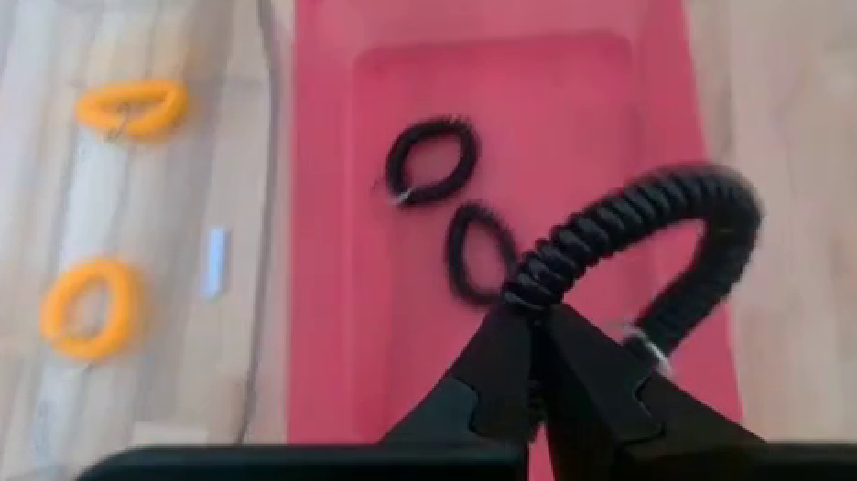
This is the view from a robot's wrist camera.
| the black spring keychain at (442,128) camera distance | 33.1 centimetres |
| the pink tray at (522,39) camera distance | 34.9 centimetres |
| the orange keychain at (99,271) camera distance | 32.5 centimetres |
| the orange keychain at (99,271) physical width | 5.2 centimetres |
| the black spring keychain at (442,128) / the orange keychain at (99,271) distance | 20.5 centimetres |
